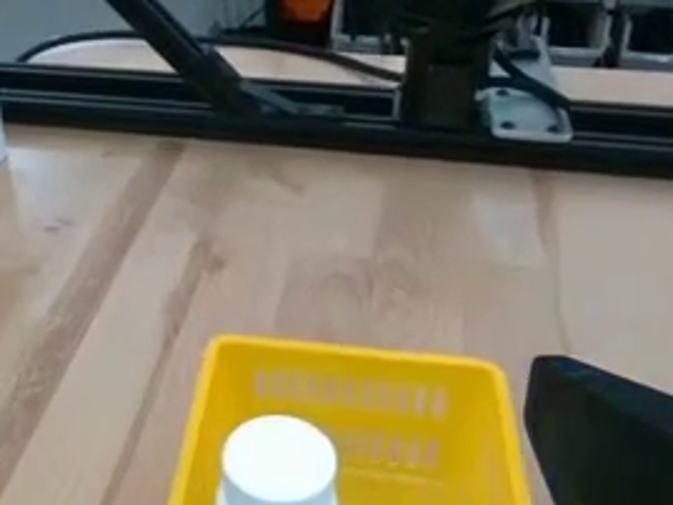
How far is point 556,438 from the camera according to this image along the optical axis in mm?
107

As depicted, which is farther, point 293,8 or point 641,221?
point 293,8

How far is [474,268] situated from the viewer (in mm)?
479

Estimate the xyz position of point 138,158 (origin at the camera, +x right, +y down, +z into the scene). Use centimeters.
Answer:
(-13.9, -6.6, 55.8)

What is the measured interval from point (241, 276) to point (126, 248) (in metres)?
0.073

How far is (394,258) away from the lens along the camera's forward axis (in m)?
0.479

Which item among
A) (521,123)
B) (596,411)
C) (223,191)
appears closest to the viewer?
(596,411)

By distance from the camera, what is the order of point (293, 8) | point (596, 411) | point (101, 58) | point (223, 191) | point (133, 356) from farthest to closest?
point (293, 8), point (101, 58), point (223, 191), point (133, 356), point (596, 411)

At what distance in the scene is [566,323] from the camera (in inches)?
17.44

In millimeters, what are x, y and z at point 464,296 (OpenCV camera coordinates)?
(65, 23, 456)

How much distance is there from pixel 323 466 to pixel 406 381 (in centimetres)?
7.7

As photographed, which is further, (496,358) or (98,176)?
(98,176)

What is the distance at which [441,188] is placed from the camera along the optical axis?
548 millimetres

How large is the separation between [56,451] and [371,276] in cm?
20.2

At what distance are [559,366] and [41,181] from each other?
0.476m

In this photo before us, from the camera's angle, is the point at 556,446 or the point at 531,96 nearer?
the point at 556,446

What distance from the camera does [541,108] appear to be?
593 mm

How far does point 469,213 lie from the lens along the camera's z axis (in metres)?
0.527

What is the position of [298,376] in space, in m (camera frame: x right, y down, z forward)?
(-0.016, 0.049, 0.323)

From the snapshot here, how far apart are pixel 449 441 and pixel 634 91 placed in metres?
0.447

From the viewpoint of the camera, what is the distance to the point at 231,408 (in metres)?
0.322

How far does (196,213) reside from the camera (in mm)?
504
